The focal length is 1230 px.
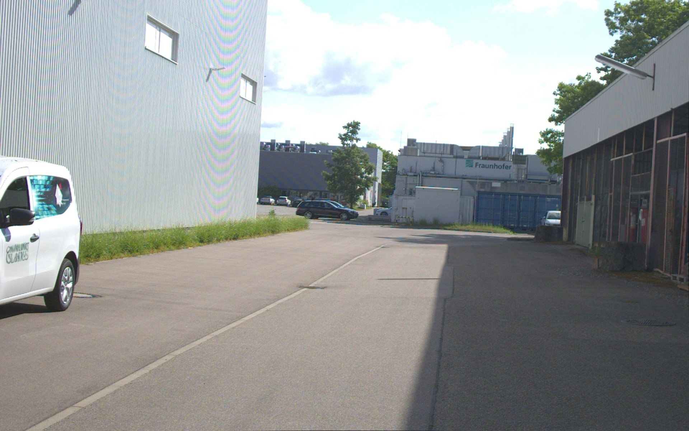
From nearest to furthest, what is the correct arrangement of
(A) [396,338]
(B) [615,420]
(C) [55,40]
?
1. (B) [615,420]
2. (A) [396,338]
3. (C) [55,40]

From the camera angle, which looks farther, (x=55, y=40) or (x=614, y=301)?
(x=55, y=40)

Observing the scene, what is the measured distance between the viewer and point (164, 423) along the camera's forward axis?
8.43m

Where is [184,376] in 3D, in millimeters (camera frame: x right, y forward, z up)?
(-1369, 10647, -1419)

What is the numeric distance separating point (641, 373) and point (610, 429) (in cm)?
322

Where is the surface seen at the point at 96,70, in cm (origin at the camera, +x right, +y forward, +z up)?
(-619, 3098, 351)

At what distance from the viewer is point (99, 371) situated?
35.2ft

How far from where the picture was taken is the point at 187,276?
22.6 m

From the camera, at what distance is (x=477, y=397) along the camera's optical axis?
9895 mm

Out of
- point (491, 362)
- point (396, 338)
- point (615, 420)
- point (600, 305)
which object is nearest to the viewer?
point (615, 420)

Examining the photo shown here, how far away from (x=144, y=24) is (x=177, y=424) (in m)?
27.9

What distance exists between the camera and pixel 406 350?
42.1ft

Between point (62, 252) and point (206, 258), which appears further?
point (206, 258)

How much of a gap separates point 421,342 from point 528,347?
1.17 metres

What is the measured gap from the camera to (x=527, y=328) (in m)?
15.6

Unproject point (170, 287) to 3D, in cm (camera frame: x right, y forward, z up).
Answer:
(-279, 1997, -124)

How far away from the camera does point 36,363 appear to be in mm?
10760

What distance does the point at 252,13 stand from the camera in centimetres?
5206

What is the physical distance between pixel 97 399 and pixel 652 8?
60.4m

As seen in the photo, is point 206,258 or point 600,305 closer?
point 600,305

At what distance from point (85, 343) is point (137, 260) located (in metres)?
13.0

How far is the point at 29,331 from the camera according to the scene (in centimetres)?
1288

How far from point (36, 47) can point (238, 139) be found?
78.6 ft
